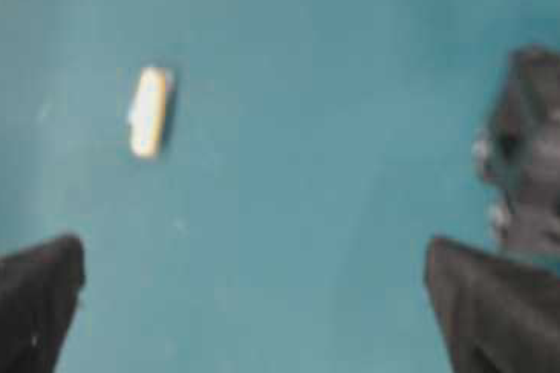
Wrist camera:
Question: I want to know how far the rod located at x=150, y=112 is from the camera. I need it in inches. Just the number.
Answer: 12.2

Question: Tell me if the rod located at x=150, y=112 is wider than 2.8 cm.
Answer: No

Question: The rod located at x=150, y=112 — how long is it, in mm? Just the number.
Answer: 30

